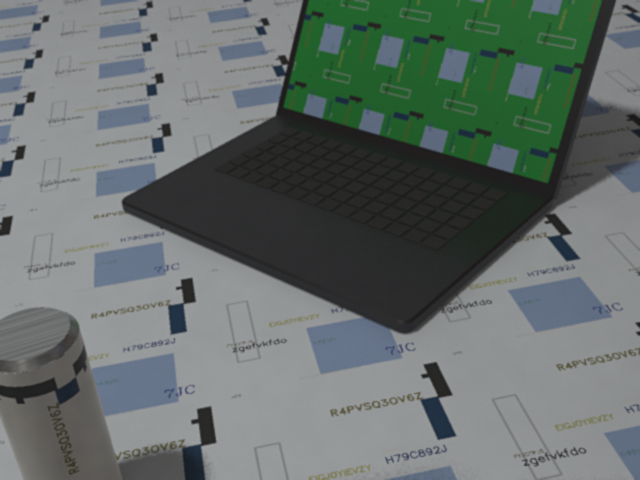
Query: Please estimate how far the spot at pixel (15, 408) lies from the laptop at (396, 149). (Unit: m)
Result: 0.512 m
Query: In the actual world, the spot at pixel (439, 51) is how far from the spot at pixel (345, 245) (m)?
Result: 0.236 m
Query: Range to the laptop at (396, 149) (m)?
Result: 0.882 m
Query: Is it more than 0.9 m from the camera to the spot at pixel (345, 245)? Yes or no?
Result: no
Query: Depth reading at the spot at pixel (388, 73) (m)?
Result: 0.887 m
Query: How much extra depth does the spot at pixel (439, 51) have over the spot at pixel (32, 449) (m)?
Result: 0.374 m
